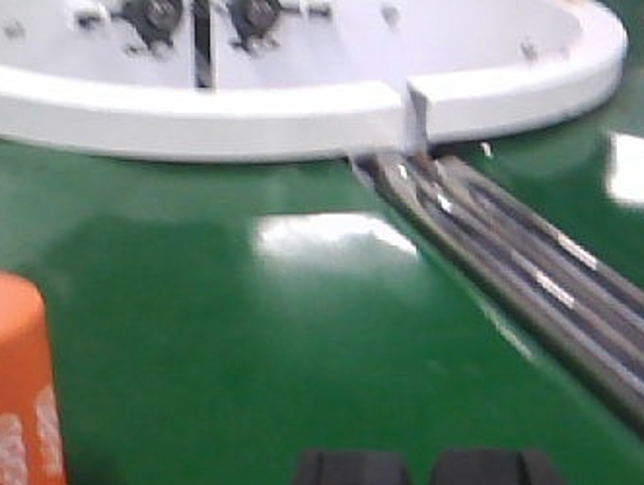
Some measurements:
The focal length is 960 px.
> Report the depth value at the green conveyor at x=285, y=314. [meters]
0.465 meters
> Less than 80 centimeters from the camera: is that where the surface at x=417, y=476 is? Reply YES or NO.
YES
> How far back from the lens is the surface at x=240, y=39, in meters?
1.118 meters
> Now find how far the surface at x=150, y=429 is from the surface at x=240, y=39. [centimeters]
79.4 centimeters
